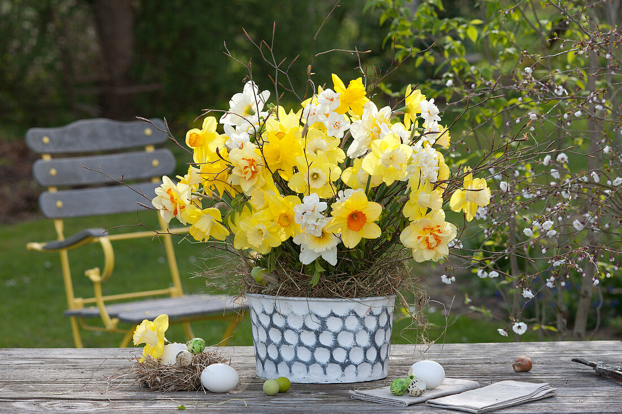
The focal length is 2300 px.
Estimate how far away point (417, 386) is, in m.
3.592
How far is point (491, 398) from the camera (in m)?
3.580
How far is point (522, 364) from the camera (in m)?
3.740
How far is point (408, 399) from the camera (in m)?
3.597
